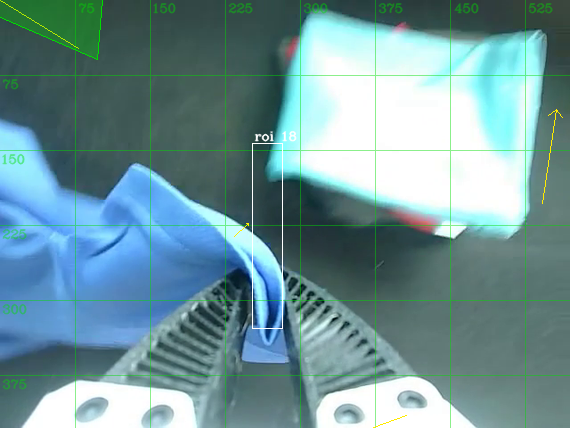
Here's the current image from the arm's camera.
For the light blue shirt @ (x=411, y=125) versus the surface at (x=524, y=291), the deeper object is the surface at (x=524, y=291).
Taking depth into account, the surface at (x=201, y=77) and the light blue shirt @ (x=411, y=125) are 156 millimetres apart.
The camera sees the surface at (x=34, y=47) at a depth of 276 millimetres.
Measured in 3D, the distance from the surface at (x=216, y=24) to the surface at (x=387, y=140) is 168 millimetres.
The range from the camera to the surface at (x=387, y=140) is 252 millimetres.
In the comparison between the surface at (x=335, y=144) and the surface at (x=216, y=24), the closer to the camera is the surface at (x=335, y=144).
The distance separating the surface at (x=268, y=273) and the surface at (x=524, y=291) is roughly 299 millimetres.
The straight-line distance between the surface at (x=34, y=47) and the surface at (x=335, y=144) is 216 millimetres.
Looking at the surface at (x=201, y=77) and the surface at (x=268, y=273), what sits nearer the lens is the surface at (x=268, y=273).
